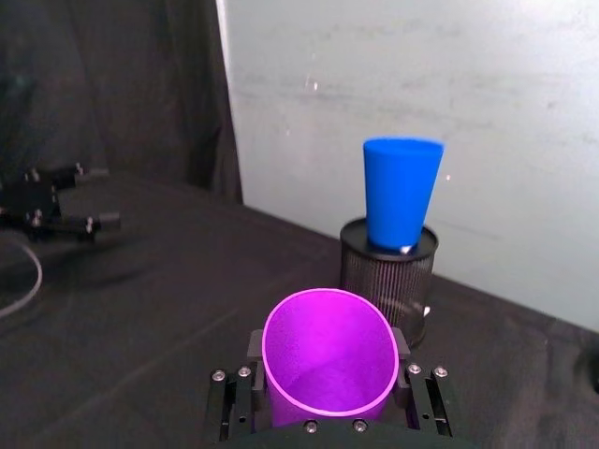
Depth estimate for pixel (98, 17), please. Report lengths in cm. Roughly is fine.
Maybe 74 cm.

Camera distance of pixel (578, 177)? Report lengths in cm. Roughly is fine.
Somewhere near 54 cm.

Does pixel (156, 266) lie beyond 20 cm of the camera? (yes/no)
Yes

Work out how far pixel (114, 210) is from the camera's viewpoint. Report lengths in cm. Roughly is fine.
It's 64 cm away.

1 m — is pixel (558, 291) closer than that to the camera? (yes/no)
Yes

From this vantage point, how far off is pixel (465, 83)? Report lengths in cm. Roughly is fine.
Its depth is about 60 cm.

